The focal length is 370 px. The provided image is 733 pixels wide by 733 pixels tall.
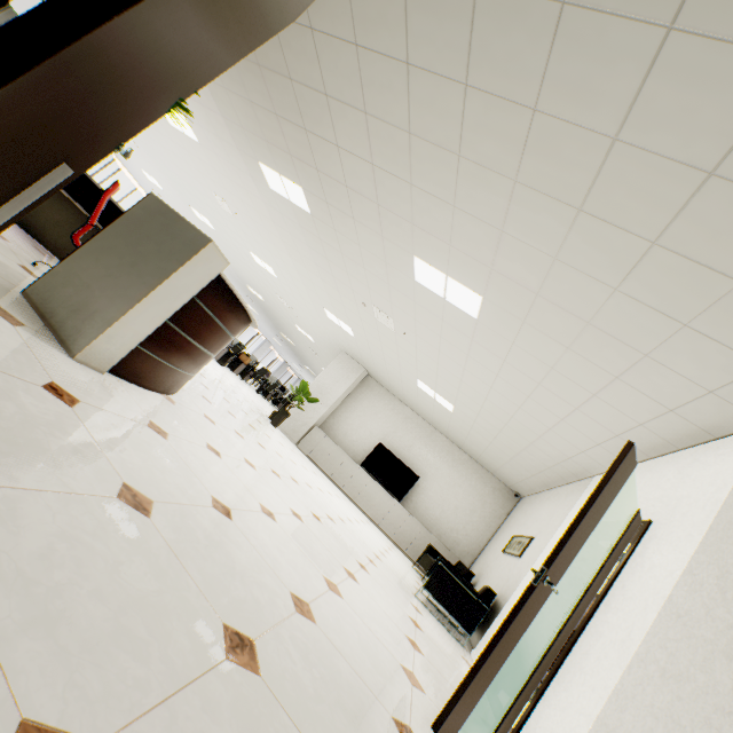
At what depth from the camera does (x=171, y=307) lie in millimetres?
2689

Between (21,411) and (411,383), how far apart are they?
7.57 metres

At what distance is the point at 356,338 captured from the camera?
9109 mm

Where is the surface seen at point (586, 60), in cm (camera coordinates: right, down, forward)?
(112, -156, 187)

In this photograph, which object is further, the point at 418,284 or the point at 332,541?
the point at 418,284

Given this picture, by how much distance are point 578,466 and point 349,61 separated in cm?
583

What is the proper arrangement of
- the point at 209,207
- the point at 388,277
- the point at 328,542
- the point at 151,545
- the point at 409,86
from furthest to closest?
the point at 209,207 → the point at 388,277 → the point at 328,542 → the point at 409,86 → the point at 151,545

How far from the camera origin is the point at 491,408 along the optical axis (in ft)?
20.6

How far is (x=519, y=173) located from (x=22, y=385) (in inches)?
124

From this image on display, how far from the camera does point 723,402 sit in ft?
9.34

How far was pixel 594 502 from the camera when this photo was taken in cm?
230

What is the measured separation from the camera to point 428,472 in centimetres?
998

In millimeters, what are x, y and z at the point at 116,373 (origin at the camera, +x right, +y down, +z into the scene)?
(-1900, 57, 2783)

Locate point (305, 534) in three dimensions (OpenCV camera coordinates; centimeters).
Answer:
(-55, 150, 329)

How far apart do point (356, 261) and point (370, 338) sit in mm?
2774

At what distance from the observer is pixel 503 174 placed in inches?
107

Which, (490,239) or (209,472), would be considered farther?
(490,239)

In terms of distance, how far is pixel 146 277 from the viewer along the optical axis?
2.57m

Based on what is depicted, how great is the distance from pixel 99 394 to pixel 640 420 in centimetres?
467

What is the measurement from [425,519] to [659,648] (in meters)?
7.73

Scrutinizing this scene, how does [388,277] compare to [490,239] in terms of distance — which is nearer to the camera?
[490,239]

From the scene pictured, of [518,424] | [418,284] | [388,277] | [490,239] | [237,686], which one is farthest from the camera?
[518,424]

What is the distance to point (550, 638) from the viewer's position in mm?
2807
